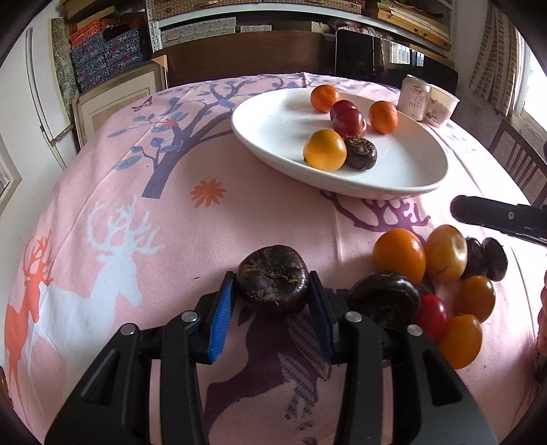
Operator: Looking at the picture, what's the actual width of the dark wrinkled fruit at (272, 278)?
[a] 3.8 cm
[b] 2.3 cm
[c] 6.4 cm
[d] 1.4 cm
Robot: a
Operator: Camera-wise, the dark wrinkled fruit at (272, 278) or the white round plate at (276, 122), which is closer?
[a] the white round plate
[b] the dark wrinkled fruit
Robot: b
